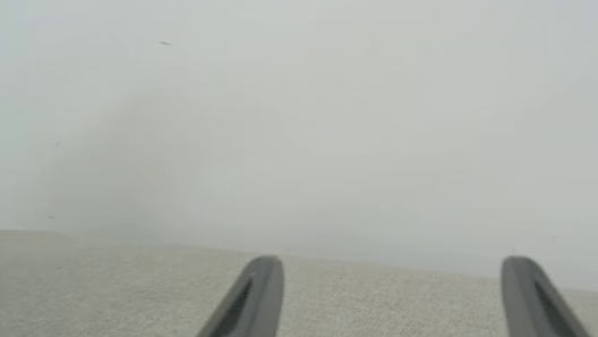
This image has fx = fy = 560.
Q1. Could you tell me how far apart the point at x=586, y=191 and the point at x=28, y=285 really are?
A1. About 18.7 in, straight-line.

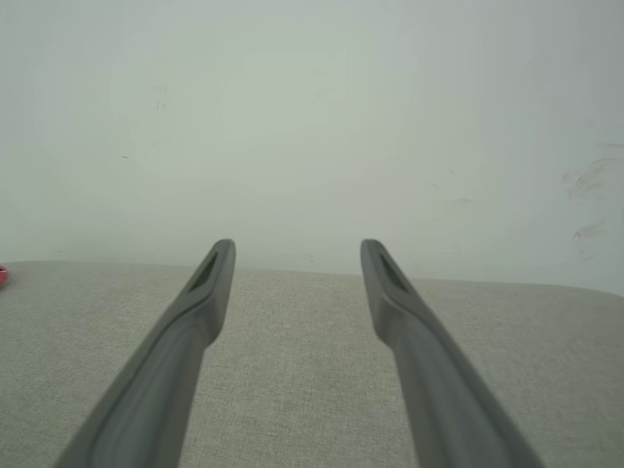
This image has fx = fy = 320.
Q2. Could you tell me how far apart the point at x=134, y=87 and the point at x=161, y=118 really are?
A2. About 2.9 in, straight-line.

